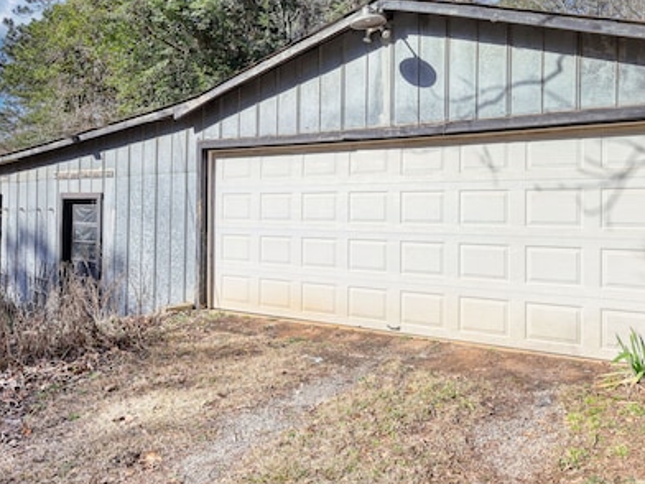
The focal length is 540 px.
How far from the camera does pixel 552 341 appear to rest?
480 cm

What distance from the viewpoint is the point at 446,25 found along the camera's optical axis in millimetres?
5196

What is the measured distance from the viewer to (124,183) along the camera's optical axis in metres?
8.13

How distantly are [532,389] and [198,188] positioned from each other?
4989mm

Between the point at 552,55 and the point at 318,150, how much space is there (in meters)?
2.83

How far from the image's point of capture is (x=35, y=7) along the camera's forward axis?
65.6 ft

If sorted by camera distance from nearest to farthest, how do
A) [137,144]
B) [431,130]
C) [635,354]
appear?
[635,354] < [431,130] < [137,144]

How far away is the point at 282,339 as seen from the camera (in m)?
5.77

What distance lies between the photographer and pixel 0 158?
32.1 ft

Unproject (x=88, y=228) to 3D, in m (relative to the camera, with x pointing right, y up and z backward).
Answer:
(-3.62, 0.24, -8.83)

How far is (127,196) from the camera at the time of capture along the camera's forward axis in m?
8.12

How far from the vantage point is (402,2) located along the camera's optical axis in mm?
5285

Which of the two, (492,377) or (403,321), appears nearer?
(492,377)

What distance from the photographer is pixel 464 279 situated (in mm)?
5324

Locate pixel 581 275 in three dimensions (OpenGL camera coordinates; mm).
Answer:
(2300, -300, -4625)

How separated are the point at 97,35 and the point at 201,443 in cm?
1485

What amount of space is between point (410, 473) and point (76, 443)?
203 cm

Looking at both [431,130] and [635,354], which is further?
[431,130]

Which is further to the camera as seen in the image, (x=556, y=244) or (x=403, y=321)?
(x=403, y=321)

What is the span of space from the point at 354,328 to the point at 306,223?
136cm

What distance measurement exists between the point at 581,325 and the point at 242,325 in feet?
12.2

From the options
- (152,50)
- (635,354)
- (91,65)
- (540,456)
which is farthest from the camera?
(91,65)

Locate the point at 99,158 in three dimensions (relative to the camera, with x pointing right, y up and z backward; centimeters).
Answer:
(-333, 127, -844)
